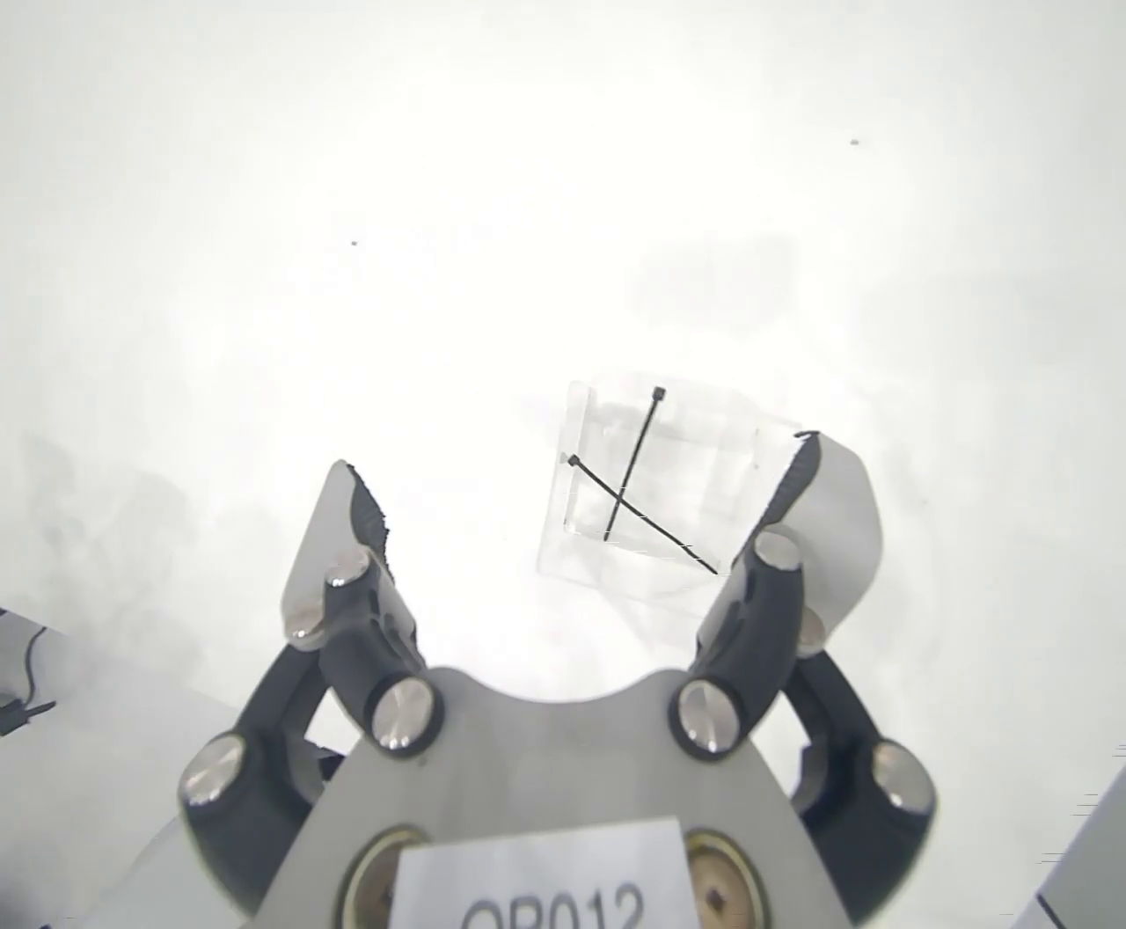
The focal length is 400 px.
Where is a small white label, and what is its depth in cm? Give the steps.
Position in the image: (623, 875)
Edges: (398, 873), (688, 873)
Apparent size = 688 - 398 = 290 px
Physical size ≈ 3.3 cm
Depth = focal length · physical size / apparent size = 400 · 3.3 / 290 = 4.6 cm
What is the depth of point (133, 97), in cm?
21.6
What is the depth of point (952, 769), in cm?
19.9
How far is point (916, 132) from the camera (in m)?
0.154
